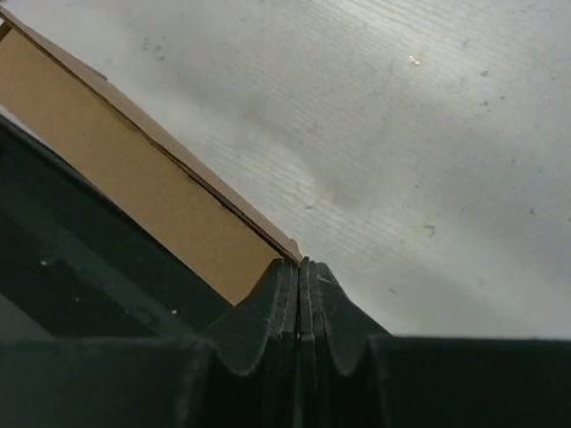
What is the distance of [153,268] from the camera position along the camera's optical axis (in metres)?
0.380

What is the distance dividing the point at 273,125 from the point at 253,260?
187mm

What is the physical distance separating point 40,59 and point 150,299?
0.259m

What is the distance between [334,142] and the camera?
0.315 metres

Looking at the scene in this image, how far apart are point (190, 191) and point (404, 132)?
0.598 ft

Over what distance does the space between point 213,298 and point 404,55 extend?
8.77 inches

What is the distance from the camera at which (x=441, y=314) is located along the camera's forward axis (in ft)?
1.018

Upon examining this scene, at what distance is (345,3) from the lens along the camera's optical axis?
0.972 ft

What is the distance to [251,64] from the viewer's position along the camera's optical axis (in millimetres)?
325

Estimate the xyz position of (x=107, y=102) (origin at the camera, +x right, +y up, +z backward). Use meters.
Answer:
(-0.059, 0.037, -0.157)

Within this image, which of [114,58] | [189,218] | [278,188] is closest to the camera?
[189,218]

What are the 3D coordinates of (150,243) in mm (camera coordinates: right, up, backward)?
(-106, -23, -378)

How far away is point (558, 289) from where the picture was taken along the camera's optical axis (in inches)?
11.16

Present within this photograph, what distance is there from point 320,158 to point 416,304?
0.383ft

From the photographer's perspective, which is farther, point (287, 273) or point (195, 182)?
point (195, 182)

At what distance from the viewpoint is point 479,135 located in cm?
28.3

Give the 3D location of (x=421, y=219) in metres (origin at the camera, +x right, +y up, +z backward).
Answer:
(0.088, -0.003, -0.304)

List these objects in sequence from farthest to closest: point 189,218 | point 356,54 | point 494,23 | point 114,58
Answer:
1. point 114,58
2. point 356,54
3. point 494,23
4. point 189,218

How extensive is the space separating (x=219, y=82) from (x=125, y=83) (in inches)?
3.17

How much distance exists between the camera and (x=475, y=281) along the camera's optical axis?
299 millimetres

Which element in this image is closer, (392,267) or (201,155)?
(392,267)

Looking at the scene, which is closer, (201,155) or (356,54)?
(356,54)

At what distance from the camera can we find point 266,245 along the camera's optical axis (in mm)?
156
